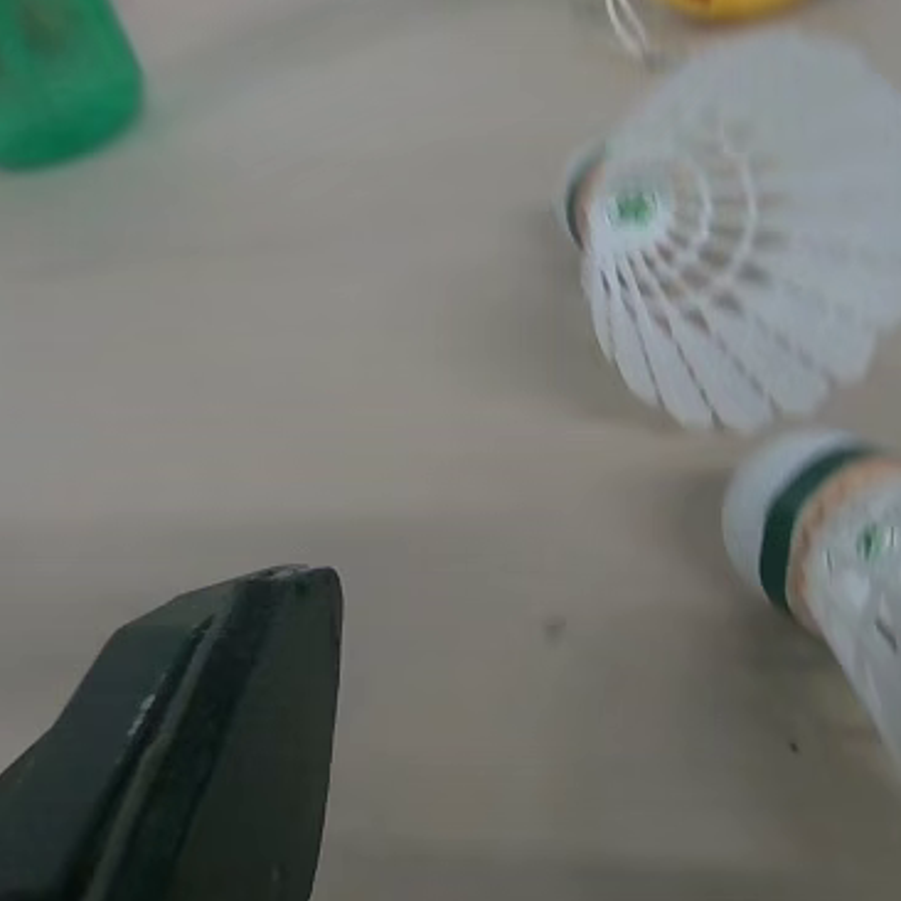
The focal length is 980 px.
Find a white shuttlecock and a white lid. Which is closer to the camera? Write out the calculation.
White shuttlecock: at (744, 222), depth ≈ 16.6 cm
White lid: at (771, 468), depth ≈ 13.2 cm
Comparison: 13.2 < 16.6
Closer: white lid
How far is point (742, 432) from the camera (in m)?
0.160
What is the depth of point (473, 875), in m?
0.106
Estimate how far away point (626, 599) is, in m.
0.137
